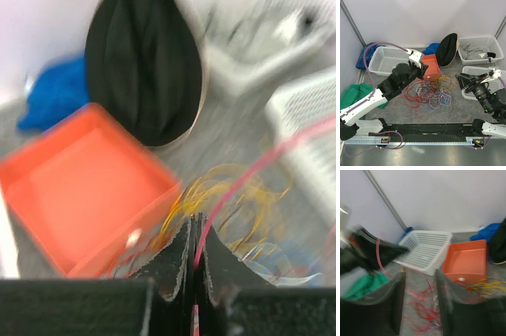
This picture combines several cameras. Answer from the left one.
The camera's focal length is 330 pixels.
What's the depth of the point at (311, 228) in this frame? Use centimeters. Roughly is fine. Leave out the unit.
49
What depth does the camera see the point at (241, 212) at? Use centimeters. Roughly is fine. Leave out the unit.
50
the point at (312, 2) or the point at (180, 14) nearer to camera
point at (180, 14)
So how far away from us is the point at (107, 143) in this picture? Use centimeters. Roughly is fine. Leave out the unit.
56
the depth at the point at (242, 189)? Use centimeters. Roughly is fine. Leave out the unit.
53
Let me know the depth of the point at (237, 75). Use centimeters. Roughly is fine. Leave out the unit.
52
